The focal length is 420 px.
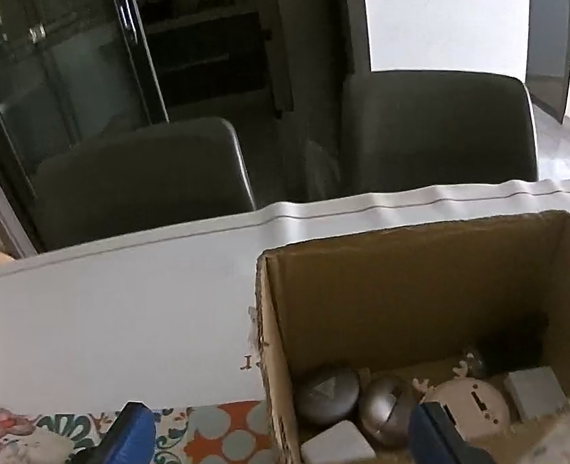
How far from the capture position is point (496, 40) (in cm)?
121.0

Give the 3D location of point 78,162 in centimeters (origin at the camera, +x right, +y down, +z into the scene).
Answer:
(-33.2, -12.4, 61.0)

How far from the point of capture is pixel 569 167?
202.5 cm

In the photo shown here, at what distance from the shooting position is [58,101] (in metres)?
1.349

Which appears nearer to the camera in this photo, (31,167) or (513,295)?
(513,295)

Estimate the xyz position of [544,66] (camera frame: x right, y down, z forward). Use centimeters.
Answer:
(217.4, -151.3, 284.6)

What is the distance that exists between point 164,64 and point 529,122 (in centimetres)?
287.3

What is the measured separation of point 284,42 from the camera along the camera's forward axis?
4.726 feet

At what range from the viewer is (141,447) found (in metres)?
0.095

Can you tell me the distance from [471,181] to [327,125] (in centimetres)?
96.6

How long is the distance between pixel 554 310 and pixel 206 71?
3142mm

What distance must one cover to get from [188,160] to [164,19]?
2738mm

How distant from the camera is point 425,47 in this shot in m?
1.233

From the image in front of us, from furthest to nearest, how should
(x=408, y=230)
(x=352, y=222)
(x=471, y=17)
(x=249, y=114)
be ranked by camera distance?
(x=249, y=114) → (x=471, y=17) → (x=352, y=222) → (x=408, y=230)

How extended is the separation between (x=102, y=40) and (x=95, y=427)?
133.0 centimetres

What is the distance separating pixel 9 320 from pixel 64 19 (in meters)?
1.181

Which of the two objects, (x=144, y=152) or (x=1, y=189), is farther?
(x=1, y=189)

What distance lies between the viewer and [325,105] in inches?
61.69

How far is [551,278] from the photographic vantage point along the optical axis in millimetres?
288

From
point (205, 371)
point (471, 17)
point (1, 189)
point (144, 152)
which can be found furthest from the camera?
point (1, 189)

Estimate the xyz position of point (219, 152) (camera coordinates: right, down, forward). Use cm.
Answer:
(-9.5, -11.8, 59.9)

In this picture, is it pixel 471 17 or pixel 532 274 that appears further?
pixel 471 17

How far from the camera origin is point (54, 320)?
463 millimetres
